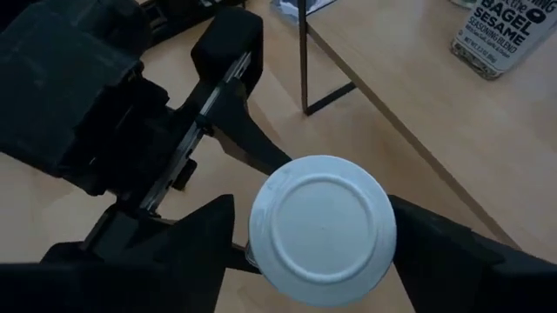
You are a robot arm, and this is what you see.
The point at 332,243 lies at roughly 0.080 metres from the camera.
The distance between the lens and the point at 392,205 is 0.094 metres.
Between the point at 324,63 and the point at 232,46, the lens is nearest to the point at 232,46.
